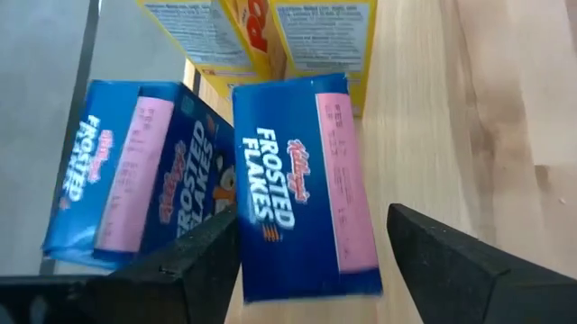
[INFO] lateral gap from the gripper to the shelf board seen at (x=433, y=108): Right: 4 inches.
[INFO] the blue cereal box seen at (x=305, y=184) distance (gripper tips): 1 inch.
[INFO] wrist-cam vertical offset from the gripper axis to the shelf board seen at (x=433, y=108): Up: 1 inch.
